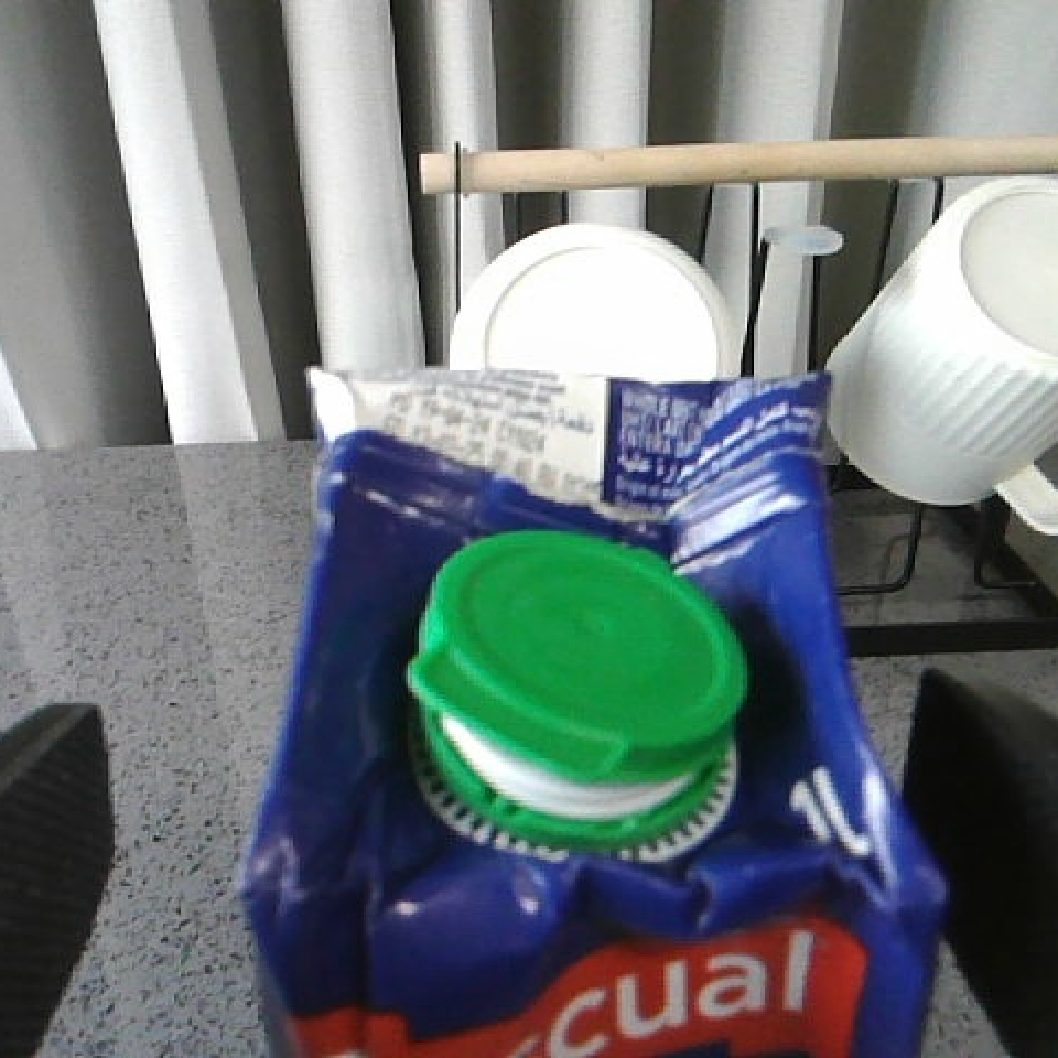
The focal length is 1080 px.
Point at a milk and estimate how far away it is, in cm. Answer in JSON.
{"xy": [578, 884], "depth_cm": 9.3}
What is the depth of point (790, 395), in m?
0.129
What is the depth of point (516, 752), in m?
0.089
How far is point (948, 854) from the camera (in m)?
0.094
